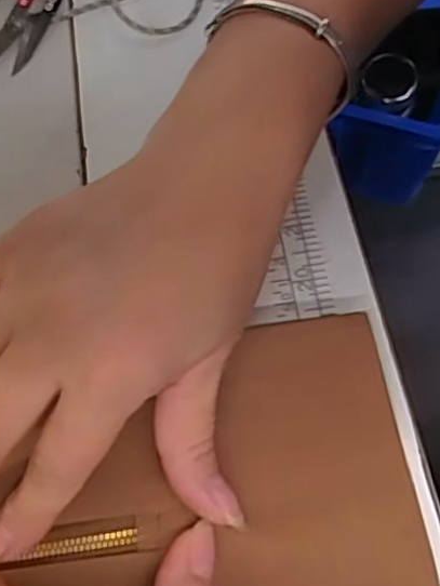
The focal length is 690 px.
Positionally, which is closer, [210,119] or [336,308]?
[210,119]

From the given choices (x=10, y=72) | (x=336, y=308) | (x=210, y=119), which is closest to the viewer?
(x=210, y=119)

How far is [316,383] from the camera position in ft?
0.87

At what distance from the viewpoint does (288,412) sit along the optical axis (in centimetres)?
26.4

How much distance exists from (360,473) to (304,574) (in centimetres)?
3.9

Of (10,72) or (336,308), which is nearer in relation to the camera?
(336,308)

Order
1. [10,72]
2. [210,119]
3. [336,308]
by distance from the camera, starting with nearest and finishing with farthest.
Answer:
[210,119]
[336,308]
[10,72]

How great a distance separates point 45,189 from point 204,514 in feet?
0.51

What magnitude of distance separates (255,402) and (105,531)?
2.76 inches

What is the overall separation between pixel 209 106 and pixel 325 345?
0.10 m

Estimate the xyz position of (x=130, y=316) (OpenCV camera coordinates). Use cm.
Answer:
(-2.7, 0.6, 20.6)

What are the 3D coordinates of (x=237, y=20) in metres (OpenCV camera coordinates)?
(0.006, -0.105, 0.257)

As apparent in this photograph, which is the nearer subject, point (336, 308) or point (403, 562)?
point (403, 562)

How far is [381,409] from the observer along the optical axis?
26.2 cm

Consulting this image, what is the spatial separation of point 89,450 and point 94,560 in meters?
0.05

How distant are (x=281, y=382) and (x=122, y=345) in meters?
0.08

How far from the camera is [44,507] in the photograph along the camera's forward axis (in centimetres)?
22.7

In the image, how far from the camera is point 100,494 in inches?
9.83

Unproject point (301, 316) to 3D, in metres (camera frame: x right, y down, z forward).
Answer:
(0.032, 0.008, 0.281)

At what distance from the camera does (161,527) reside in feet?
0.81

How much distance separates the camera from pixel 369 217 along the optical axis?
1115mm

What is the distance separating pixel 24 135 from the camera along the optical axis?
1.033 ft

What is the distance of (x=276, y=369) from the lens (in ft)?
0.88
